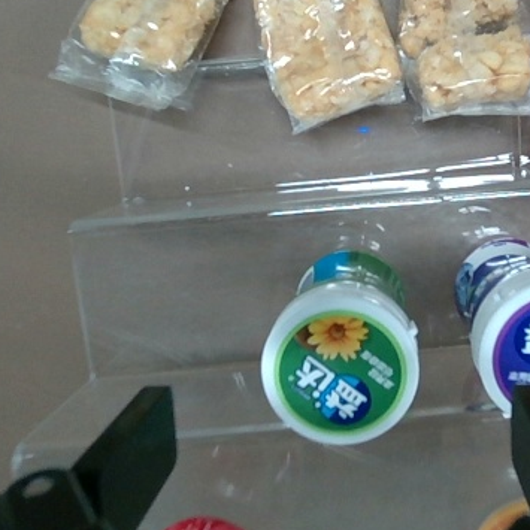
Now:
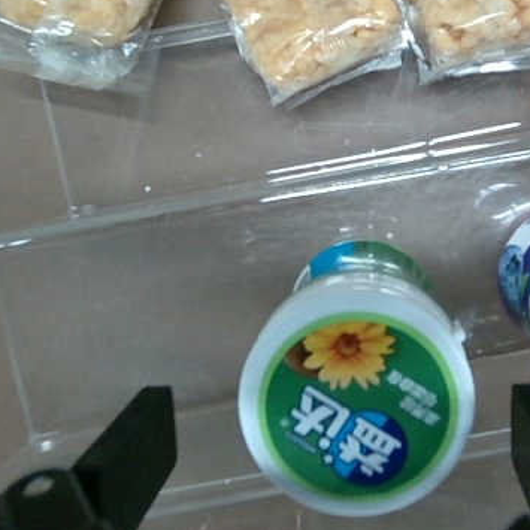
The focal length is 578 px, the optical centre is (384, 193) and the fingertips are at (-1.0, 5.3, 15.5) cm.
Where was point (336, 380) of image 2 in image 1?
[327, 353]
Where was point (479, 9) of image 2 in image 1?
[464, 74]
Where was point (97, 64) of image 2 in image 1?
[157, 89]
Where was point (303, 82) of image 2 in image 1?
[320, 117]
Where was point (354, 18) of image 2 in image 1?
[364, 72]
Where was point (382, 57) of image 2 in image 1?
[385, 100]
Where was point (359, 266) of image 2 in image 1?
[350, 275]
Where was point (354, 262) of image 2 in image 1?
[347, 270]
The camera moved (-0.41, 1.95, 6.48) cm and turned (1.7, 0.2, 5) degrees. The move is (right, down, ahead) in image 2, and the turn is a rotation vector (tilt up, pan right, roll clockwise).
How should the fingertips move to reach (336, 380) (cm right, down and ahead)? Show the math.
Match in image 1: (327, 353)
Lens distortion: small
With the camera's turn undone = (327, 353) rotated by (-1.7, -0.2, -5) degrees = (339, 376)
Disparity in y = 376 - 380 = -4 px, too small to triangulate
Depth: about 13.0 cm
Right of the camera = (x - centre x) * depth / focal length = (336 - 384) * 13.0 / 578 = -1.1 cm
Down from the camera = (y - centre y) * depth / focal length = (380 - 193) * 13.0 / 578 = 4.2 cm
From the fingertips = (right, down, depth) - fingertips = (-1.1, 4.2, 13.0) - (-1.0, 5.3, 15.5) = (-0.1, -1.1, -2.5) cm
Would closing now pinch that exact spot? maybe
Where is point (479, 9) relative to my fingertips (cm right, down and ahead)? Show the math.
Match in image 1: (464, 74)
Lens distortion: small
With the camera's turn undone = (464, 74) rotated by (-1.7, -0.2, -5) degrees = (452, 85)
Disparity in y = 85 - 9 = 76 px
Pixels from centre = 85 - 193 = -108 px
Depth = (focal length * move down - pixels from centre * move ahead) / disparity = (578 * 1.95 - (-108) * 6.48) / 76 = (1127.1 - (-699.84)) / 76 = 1826.94 / 76 = 24.0 cm
Right of the camera = (x - centre x) * depth / focal length = (479 - 384) * 24.0 / 578 = 3.9 cm
Down from the camera = (y - centre y) * depth / focal length = (9 - 193) * 24.0 / 578 = -7.6 cm
From the fingertips = (right, down, depth) - fingertips = (3.9, -7.6, 24.0) - (-1.0, 5.3, 15.5) = (4.9, -12.9, 8.5) cm
Would closing now pinch that exact spot? no
